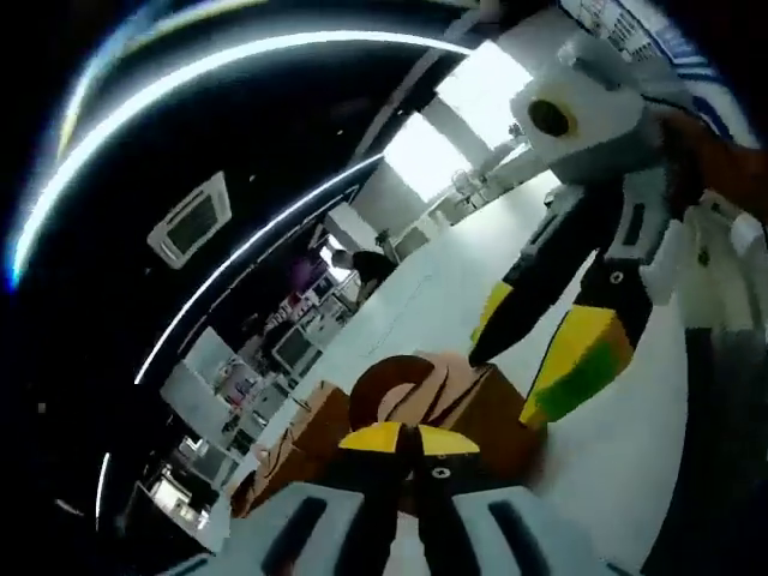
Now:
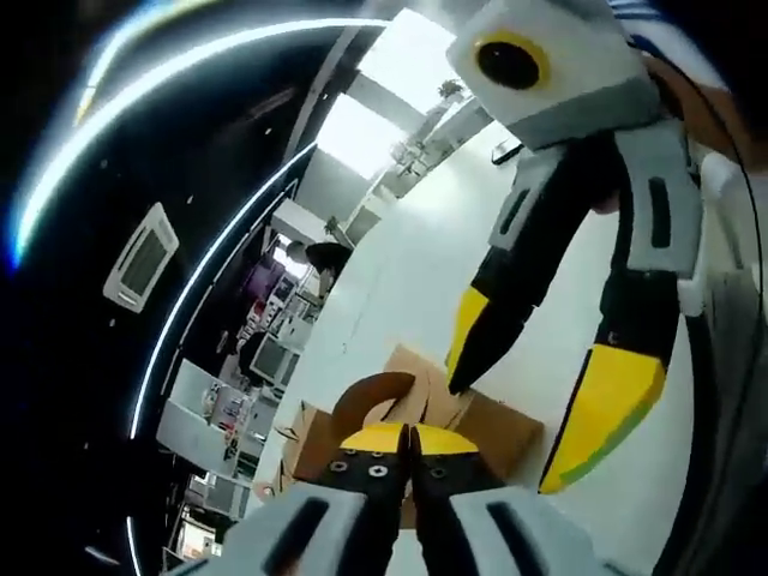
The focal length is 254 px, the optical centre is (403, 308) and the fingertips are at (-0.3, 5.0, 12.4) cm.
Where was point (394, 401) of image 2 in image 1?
[412, 386]
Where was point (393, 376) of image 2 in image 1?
[415, 360]
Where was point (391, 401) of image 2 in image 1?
[409, 385]
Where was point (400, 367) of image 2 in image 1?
[422, 355]
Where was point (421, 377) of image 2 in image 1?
[440, 366]
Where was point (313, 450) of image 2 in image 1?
[321, 428]
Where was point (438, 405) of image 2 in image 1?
[453, 385]
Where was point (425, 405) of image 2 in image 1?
[439, 388]
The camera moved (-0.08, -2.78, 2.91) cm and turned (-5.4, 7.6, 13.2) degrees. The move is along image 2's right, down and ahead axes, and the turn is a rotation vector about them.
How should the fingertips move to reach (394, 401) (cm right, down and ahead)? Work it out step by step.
Same point in image 1: (412, 386)
Lens distortion: too large to triangulate
Depth ≈ 14.6 cm
Right of the camera ≈ -0.5 cm
Down from the camera ≈ 5.6 cm
From the fingertips = (right, down, depth) - fingertips = (-0.5, 5.6, 14.6) - (-0.3, 5.0, 12.4) = (-0.2, 0.6, 2.2) cm
Would the fingertips close on that exact spot? no
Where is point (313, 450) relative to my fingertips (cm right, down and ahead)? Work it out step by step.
Same point in image 1: (321, 428)
Lens distortion: too large to triangulate
Depth ≈ 25.7 cm
Right of the camera ≈ -10.8 cm
Down from the camera ≈ 17.1 cm
From the fingertips = (right, down, depth) - fingertips = (-10.8, 17.1, 25.7) - (-0.3, 5.0, 12.4) = (-10.5, 12.1, 13.3) cm
Would the fingertips close on that exact spot? no
